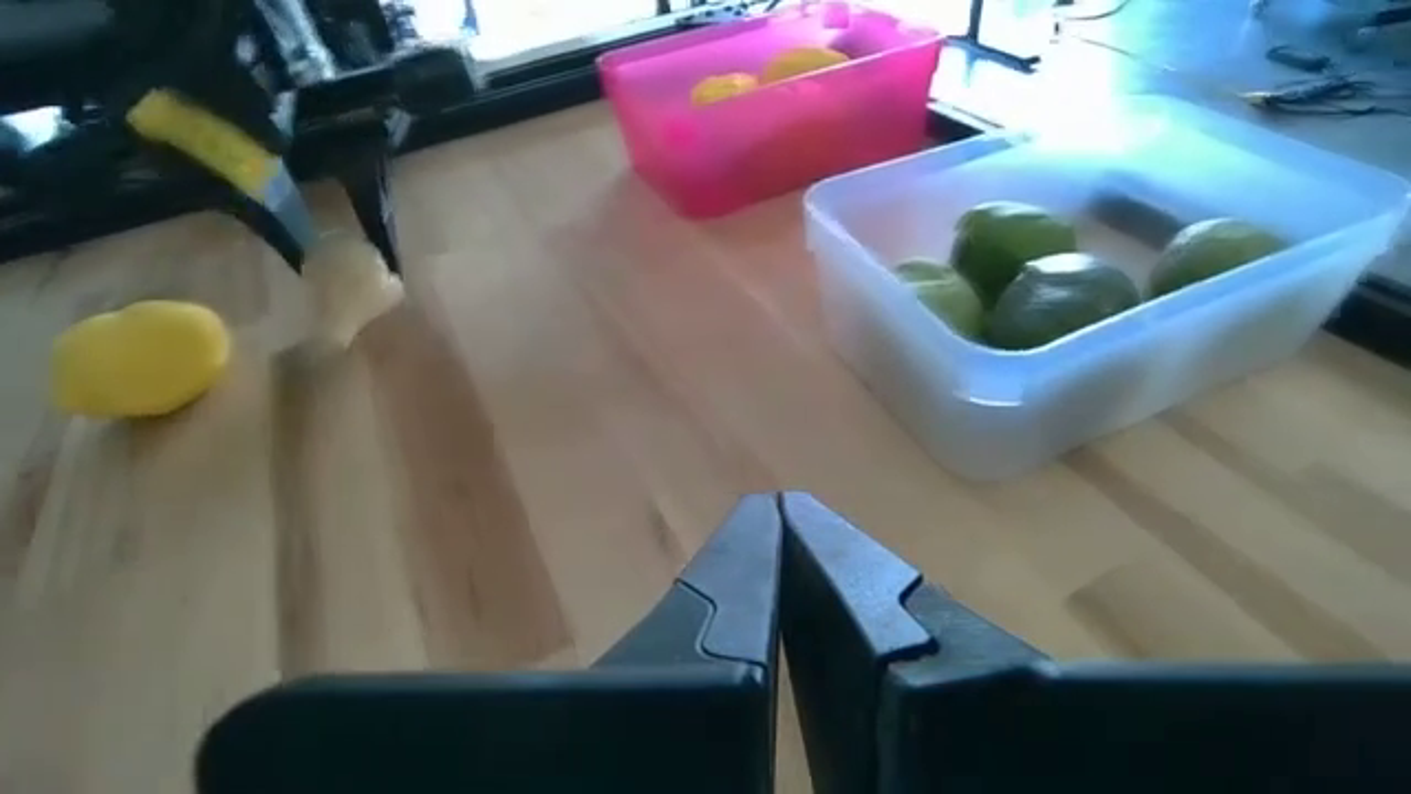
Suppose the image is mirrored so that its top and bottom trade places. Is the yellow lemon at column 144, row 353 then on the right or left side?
left
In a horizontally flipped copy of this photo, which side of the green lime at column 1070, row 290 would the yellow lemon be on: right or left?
right
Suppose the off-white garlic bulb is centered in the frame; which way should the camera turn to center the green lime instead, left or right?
right
